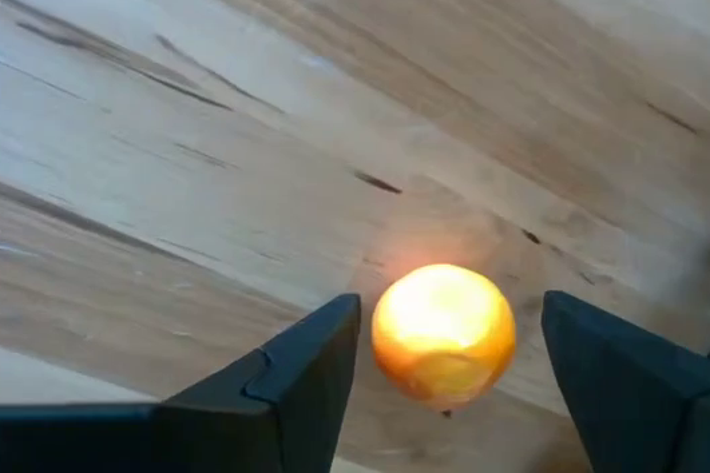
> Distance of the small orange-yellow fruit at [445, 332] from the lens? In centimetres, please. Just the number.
9.0
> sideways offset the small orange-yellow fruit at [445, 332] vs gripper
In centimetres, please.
0.4 left
